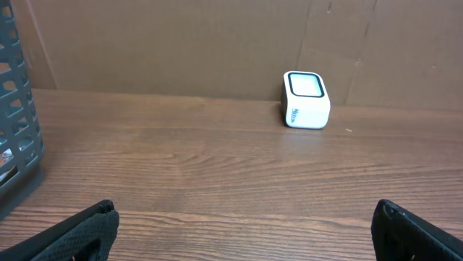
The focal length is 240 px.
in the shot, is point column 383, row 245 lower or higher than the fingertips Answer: Lower.
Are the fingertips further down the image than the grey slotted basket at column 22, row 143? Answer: Yes.
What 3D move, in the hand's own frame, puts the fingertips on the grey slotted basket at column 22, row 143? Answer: Left by 27.7 centimetres, down by 7.8 centimetres and forward by 19.7 centimetres.
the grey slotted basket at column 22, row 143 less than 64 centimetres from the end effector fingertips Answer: Yes.
